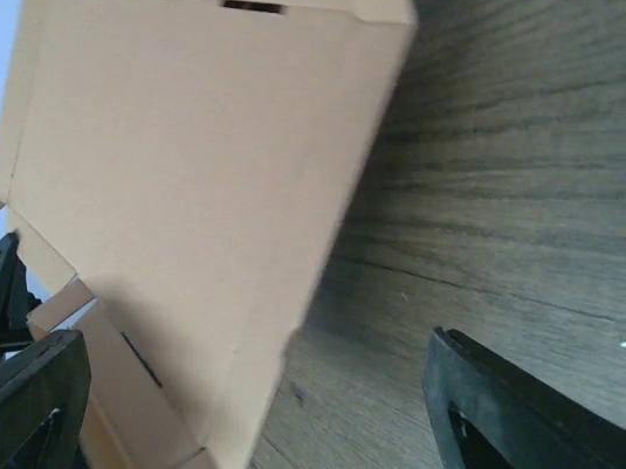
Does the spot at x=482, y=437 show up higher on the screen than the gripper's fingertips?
No.
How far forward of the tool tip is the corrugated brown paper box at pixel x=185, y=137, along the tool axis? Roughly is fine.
16 centimeters forward.
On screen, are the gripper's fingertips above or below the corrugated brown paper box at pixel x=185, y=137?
In the picture, the gripper's fingertips are below the corrugated brown paper box at pixel x=185, y=137.
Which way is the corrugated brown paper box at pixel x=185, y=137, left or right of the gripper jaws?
From what I can see, left.
